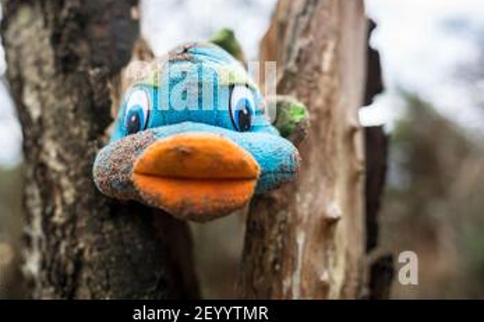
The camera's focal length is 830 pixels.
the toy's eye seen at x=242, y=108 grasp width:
2 centimetres.
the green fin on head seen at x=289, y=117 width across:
3 centimetres.
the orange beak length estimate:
8 centimetres.
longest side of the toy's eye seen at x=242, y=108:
3 centimetres.
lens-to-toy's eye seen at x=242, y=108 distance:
60 centimetres.
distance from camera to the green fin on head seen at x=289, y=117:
67 centimetres.
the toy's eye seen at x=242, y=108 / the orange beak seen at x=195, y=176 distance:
9 centimetres.
